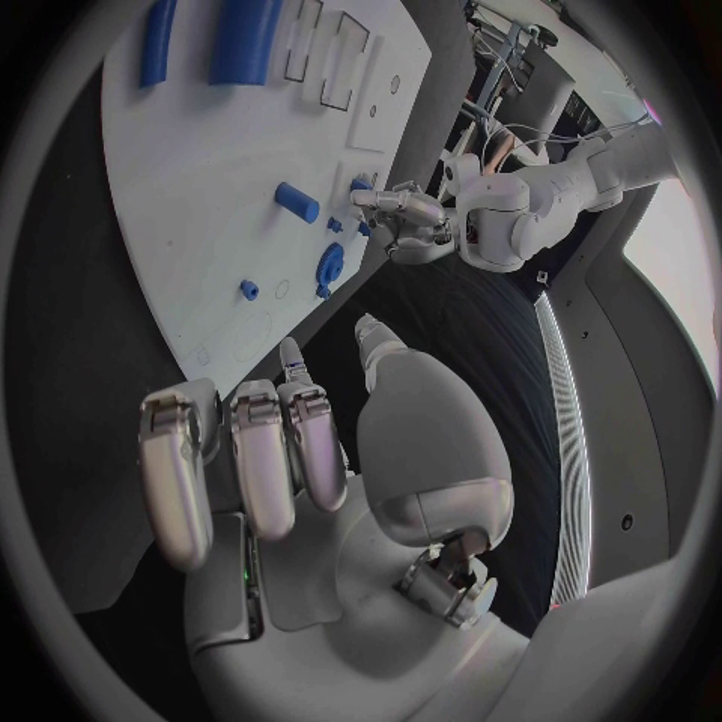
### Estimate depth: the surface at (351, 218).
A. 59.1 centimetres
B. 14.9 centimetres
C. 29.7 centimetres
C. 29.7 centimetres

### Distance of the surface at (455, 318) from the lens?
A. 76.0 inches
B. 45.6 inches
B. 45.6 inches

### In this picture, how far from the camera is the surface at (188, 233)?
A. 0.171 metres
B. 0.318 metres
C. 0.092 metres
C. 0.092 metres

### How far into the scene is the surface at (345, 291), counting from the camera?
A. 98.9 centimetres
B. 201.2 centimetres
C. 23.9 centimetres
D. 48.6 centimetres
D. 48.6 centimetres

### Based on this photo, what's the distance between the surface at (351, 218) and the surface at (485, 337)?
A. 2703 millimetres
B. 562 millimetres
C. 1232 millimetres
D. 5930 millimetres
C. 1232 millimetres

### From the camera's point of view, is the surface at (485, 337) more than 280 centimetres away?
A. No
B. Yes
A. No

